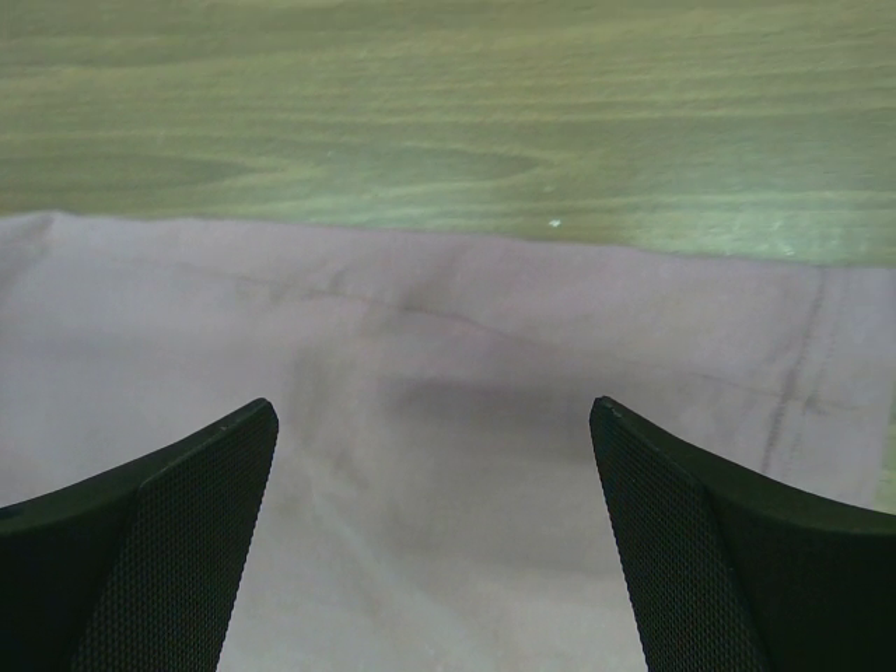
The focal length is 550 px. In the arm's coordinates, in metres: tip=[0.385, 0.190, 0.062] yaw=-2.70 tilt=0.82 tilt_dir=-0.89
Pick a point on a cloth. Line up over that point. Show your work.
Cloth: pixel (434, 535)
Spot straight below the gripper: (466, 384)
Offset right in the picture ≈ -0.012 m
Offset up in the picture ≈ -0.058 m
Picture right, in the arm's axes = (cos(yaw), sin(yaw)) = (cos(-2.70), sin(-2.70)) = (-0.904, -0.427)
Picture up, in the arm's axes = (-sin(yaw), cos(yaw)) = (0.427, -0.904)
Move = offset right × picture right + offset up × picture up = -0.012 × (-0.904, -0.427) + (-0.058) × (0.427, -0.904) = (-0.014, 0.058) m
New position = tip + move = (0.385, 0.190) + (-0.014, 0.058) = (0.371, 0.248) m
Distance to move = √((-0.014)² + 0.058²) = 0.060 m
Lined up before the move (within 0.02 m)? 0.060 ≥ 0.02, so no
